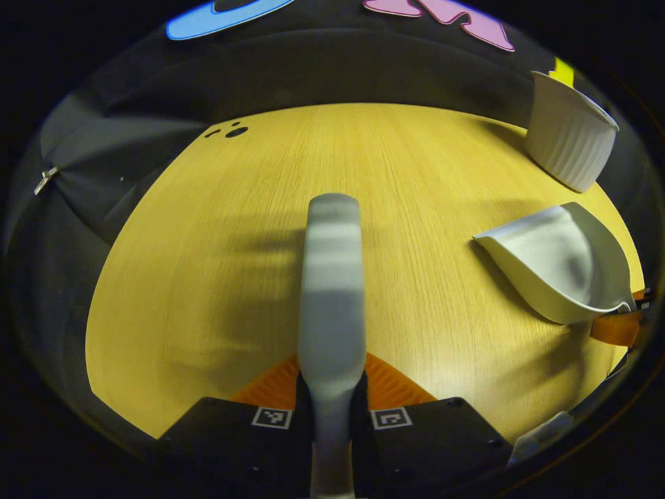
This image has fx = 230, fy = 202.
Question: Distance from camera to point 368,190: does it exceed 4.2 inches? (yes/no)
Answer: yes

Question: Please verify whether the lens is less than 9 inches from point 438,146. (yes/no)
Answer: no

Question: Is the separation between point 409,289 and the camera under 3 inches? (yes/no)
Answer: no

Question: Tell me the distance between the camera and point 192,147. [inches] A rough figure will do. Leave out the unit.
Answer: 16

Question: Point 247,143 is how far from the camera, in inches? A rough figure will do. Leave out the unit.
Answer: 14

